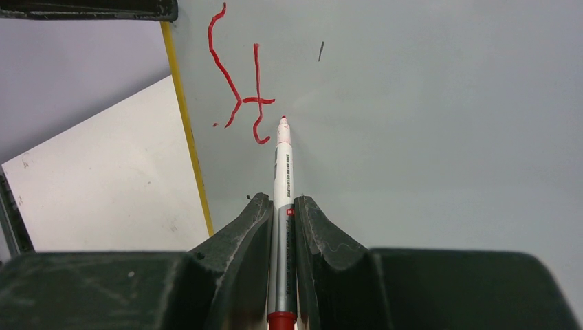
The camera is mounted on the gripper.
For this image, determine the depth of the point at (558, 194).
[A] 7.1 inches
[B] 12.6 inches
[A]
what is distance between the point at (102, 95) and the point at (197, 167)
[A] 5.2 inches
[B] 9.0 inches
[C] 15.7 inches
[C]
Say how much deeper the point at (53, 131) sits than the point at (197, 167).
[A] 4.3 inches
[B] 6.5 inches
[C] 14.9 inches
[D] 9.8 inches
[D]
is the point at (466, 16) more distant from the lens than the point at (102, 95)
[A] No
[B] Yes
[A]
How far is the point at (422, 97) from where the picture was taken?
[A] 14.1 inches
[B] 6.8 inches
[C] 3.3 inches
[B]
